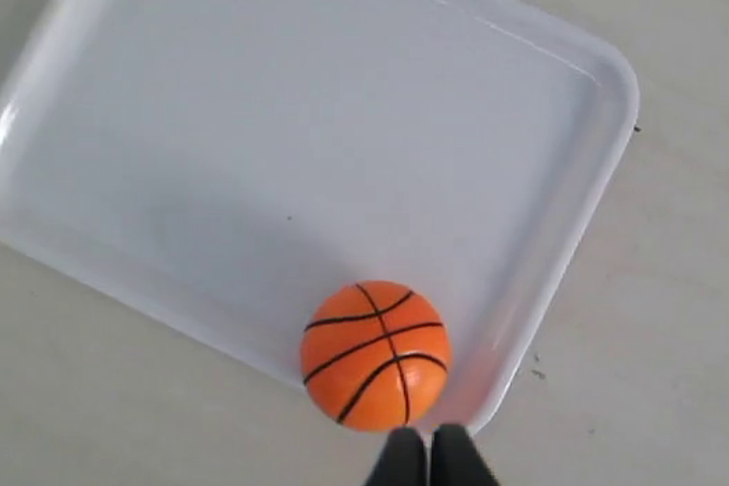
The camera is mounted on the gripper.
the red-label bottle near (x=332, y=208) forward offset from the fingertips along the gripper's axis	No red-label bottle in this image
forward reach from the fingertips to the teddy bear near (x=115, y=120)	No teddy bear in this image
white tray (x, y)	(x=267, y=158)
